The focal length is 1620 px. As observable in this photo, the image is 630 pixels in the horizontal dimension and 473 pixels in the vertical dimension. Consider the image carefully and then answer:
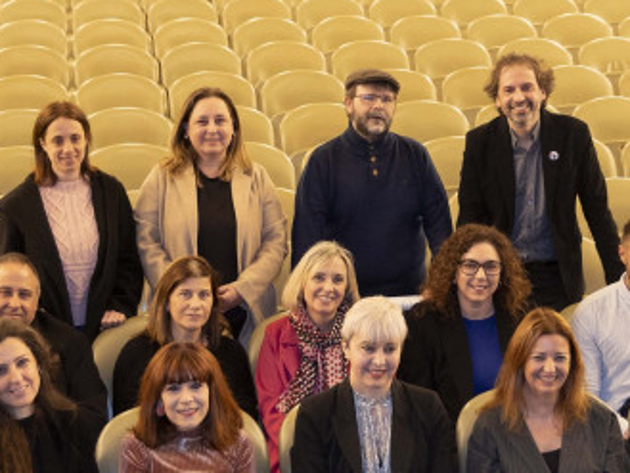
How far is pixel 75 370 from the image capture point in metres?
4.03

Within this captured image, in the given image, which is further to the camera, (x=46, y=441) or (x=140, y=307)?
(x=140, y=307)

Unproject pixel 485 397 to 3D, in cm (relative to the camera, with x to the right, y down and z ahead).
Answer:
(41, 39, 392)

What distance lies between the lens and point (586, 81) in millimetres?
7051

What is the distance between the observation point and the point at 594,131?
21.4 ft

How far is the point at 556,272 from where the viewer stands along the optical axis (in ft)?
16.6

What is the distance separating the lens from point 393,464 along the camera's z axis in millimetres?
3782

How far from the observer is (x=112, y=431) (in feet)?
12.4

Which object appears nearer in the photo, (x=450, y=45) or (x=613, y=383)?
(x=613, y=383)

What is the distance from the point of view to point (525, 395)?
389cm

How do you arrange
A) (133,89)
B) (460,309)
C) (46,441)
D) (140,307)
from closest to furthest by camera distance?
(46,441), (460,309), (140,307), (133,89)

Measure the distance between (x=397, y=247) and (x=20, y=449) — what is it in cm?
167

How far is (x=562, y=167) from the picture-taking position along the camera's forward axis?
4963 mm

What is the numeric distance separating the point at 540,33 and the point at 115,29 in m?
2.19

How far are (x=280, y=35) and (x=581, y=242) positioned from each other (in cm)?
328

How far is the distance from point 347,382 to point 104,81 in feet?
10.7

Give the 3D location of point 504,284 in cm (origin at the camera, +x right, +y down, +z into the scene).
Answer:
(51, 13, 431)

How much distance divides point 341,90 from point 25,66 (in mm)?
1448

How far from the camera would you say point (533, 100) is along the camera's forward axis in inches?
195

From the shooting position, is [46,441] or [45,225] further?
[45,225]

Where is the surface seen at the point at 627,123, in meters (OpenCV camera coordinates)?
(1.25, -0.45, 6.51)

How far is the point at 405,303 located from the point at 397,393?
637 mm

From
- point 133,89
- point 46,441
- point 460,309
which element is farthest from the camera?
point 133,89
